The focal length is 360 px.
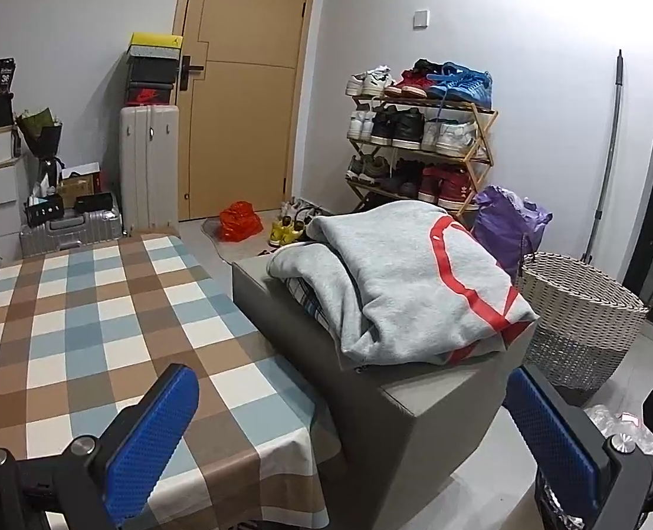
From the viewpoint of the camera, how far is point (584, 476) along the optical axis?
0.054 m

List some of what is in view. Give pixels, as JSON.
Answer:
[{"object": "purple bag", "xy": [509, 222]}, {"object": "shoe rack", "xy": [422, 139]}, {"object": "woven laundry basket", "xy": [577, 310]}, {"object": "checked table", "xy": [45, 333]}, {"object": "grey box stool", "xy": [410, 428]}]

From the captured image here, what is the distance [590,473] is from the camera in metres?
0.053

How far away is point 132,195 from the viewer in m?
1.440

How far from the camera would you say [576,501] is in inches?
2.14
